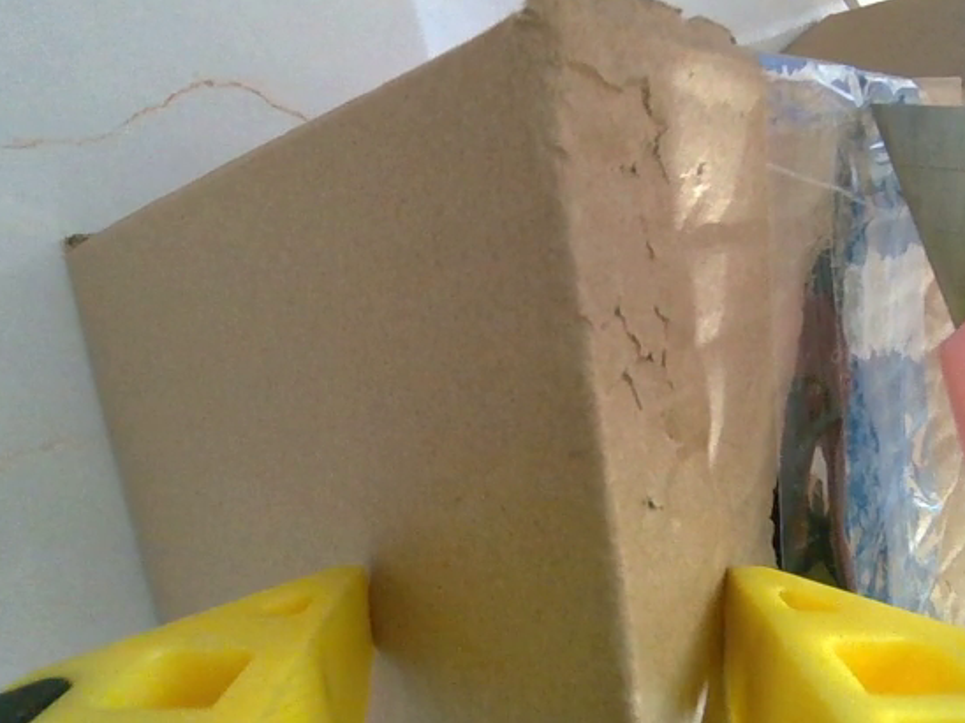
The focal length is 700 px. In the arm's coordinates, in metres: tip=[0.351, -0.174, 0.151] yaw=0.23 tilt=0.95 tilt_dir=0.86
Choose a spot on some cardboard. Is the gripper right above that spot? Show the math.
Cardboard: pixel (499, 365)
Where the gripper would land: (546, 603)
Gap right in the image ≈ -0.024 m
Gap up in the image ≈ 0.031 m
Image right, in the arm's axes = (cos(yaw), sin(yaw)) = (cos(0.23), sin(0.23)) = (0.974, 0.228)
Image up, in the arm's axes = (-sin(yaw), cos(yaw)) = (-0.228, 0.974)
Move = gap right * image right + gap up * image up = -0.024 * (0.974, 0.228) + 0.031 * (-0.228, 0.974) = (-0.030, 0.025) m
New position = tip + move = (0.351, -0.174) + (-0.030, 0.025) = (0.321, -0.149) m
Distance to move = sqrt((-0.030)^2 + 0.025^2) = 0.039 m
Lined up (within 0.02 m)? 0.039 >= 0.02, so no
